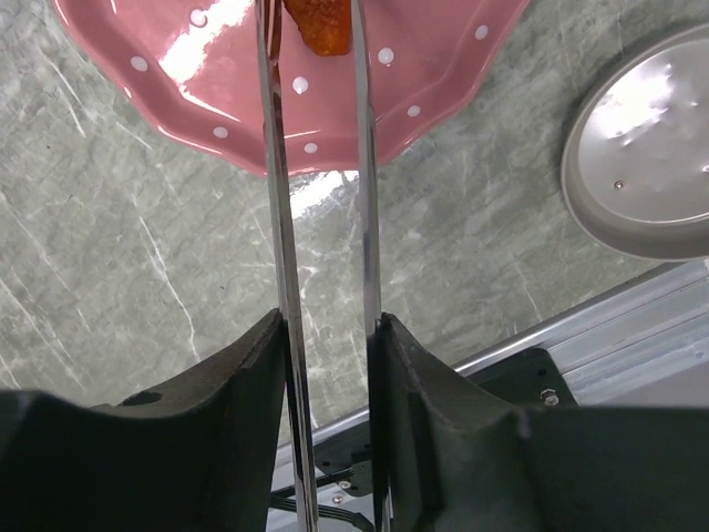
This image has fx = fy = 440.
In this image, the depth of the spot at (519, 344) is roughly 29.3 centimetres.
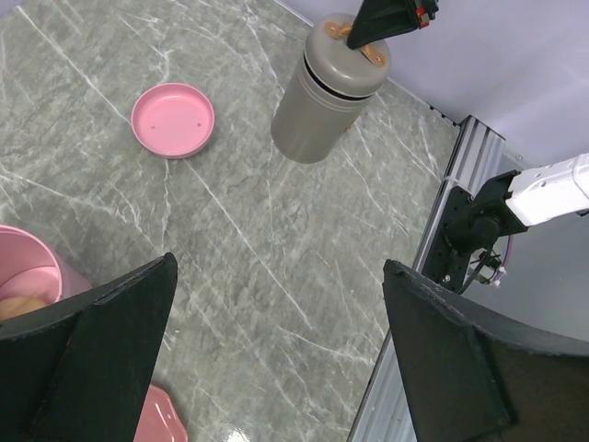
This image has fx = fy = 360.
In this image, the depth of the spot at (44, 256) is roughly 37.0 centimetres.
